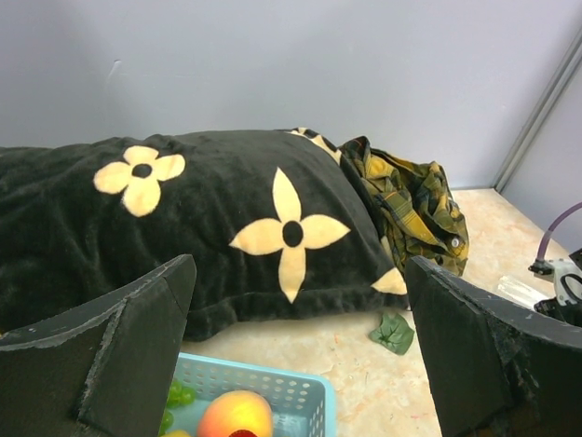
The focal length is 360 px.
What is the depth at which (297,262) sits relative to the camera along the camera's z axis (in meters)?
0.478

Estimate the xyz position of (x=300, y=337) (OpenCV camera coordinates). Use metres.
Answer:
(0.013, 0.172, 0.525)

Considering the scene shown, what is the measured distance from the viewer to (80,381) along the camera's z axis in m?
0.075

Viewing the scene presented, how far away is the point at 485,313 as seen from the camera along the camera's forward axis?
0.086 meters

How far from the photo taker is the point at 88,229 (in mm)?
372

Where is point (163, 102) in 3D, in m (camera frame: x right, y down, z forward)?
(-0.223, -0.203, 0.637)

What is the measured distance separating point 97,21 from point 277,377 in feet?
1.827

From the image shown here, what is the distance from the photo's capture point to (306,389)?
40.0 cm

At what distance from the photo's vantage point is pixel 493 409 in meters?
0.081

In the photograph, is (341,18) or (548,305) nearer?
(548,305)

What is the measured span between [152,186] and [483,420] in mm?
394

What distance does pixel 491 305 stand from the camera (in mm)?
92

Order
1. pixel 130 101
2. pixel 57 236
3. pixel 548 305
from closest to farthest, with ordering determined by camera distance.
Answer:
pixel 57 236
pixel 548 305
pixel 130 101

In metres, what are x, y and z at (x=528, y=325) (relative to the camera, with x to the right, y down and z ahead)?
(0.052, 0.023, 0.078)

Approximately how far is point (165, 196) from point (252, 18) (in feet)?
1.184

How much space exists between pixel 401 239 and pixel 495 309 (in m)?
0.481

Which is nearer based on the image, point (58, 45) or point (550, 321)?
point (550, 321)

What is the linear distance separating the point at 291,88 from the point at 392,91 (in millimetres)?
219

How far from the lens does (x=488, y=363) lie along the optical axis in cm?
8.3

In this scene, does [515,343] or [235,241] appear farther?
[235,241]

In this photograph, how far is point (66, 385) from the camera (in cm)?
7.1

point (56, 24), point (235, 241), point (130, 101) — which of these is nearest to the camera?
point (235, 241)

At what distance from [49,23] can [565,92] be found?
1027mm
